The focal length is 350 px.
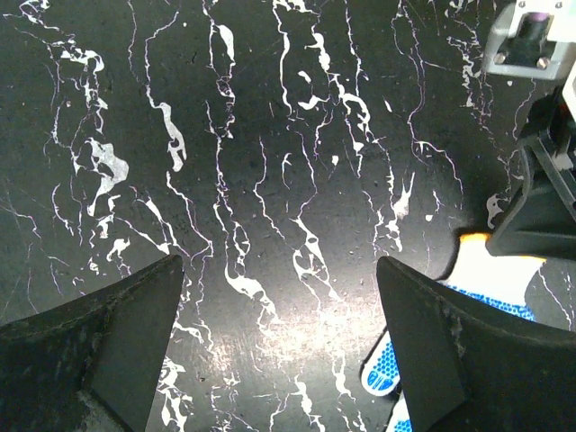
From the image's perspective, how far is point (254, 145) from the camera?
27.3 cm

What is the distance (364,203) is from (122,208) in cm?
19.0

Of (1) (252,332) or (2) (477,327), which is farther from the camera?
(1) (252,332)

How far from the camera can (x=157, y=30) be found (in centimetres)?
26.1

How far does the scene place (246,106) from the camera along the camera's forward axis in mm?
270

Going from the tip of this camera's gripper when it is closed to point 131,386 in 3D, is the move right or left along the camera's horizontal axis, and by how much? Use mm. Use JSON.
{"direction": "left", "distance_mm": 42}

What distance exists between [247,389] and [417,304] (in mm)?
229

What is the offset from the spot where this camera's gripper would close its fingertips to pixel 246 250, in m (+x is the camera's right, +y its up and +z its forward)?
(-0.027, -0.006, 0.131)

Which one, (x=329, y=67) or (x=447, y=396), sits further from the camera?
(x=329, y=67)

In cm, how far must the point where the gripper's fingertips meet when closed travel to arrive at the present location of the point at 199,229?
14.2

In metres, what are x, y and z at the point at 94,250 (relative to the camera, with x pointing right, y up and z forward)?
(-0.145, -0.024, 0.273)

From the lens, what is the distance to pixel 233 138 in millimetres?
272

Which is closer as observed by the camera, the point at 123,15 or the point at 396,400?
the point at 123,15

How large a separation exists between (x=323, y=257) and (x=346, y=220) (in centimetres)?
3.5

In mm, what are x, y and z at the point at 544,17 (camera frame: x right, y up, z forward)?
(122, 94, 162)

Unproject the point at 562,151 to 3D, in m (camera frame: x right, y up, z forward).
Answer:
(0.147, 0.035, 0.182)

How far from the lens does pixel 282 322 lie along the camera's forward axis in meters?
0.287

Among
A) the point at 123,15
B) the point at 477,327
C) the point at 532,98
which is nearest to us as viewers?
the point at 477,327

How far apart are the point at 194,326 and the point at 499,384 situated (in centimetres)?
25.0

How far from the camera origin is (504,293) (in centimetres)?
29.3

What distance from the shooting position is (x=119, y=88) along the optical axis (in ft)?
0.864

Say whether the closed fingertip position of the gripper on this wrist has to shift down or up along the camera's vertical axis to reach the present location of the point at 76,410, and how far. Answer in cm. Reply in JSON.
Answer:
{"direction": "down", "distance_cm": 2.3}

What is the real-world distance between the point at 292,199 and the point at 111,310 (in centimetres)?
20.1

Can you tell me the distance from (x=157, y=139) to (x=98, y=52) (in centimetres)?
7.6

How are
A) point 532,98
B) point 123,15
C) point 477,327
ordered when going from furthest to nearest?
point 532,98
point 123,15
point 477,327

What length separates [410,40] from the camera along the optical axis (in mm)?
274

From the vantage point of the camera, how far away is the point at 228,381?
289mm
